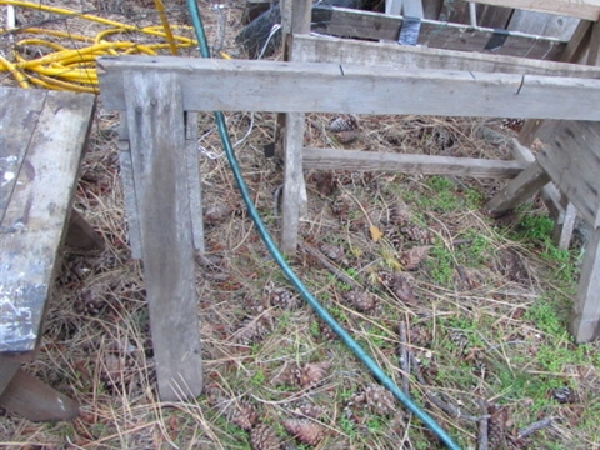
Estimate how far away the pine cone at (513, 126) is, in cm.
296.7
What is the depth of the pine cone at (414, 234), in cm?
216.4
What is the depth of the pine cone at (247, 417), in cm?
149.8
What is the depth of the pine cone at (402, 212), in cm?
224.2
